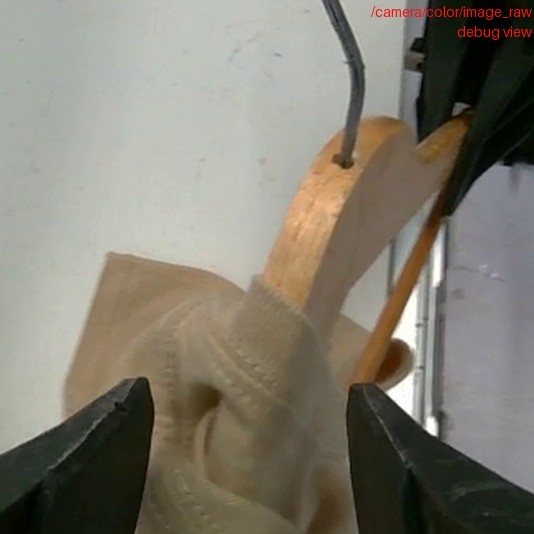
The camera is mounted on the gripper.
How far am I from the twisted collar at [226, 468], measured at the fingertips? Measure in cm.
1.8 centimetres.
